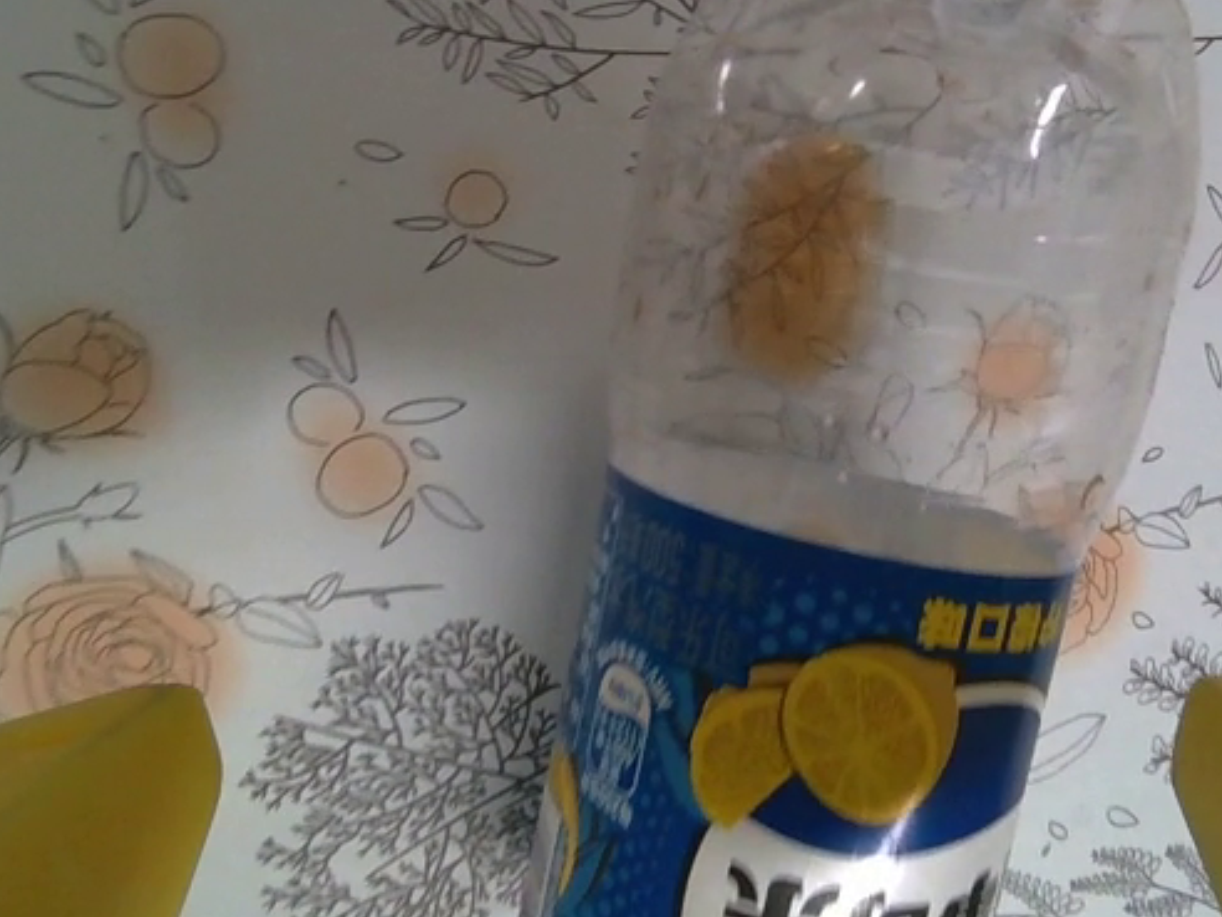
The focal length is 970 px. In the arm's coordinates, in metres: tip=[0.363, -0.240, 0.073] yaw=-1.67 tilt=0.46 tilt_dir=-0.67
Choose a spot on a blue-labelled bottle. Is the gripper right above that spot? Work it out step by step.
Blue-labelled bottle: at (868, 520)
Where the gripper would land: (691, 719)
Error right in the picture ~ 0.017 m
Error up in the picture ~ 0.020 m
Picture right, in the arm's axes = (cos(yaw), sin(yaw)) = (cos(-1.67), sin(-1.67)) = (-0.099, -0.995)
Picture up, in the arm's axes = (-sin(yaw), cos(yaw)) = (0.995, -0.099)
Move = error right * picture right + error up * picture up = 0.017 * (-0.099, -0.995) + 0.020 * (0.995, -0.099) = (0.018, -0.019) m
New position = tip + move = (0.363, -0.240) + (0.018, -0.019) = (0.381, -0.259) m
Distance to move = sqrt(0.018**2 + (-0.019)**2) = 0.026 m
Lined up (within 0.02 m)? 0.026 >= 0.02, so no
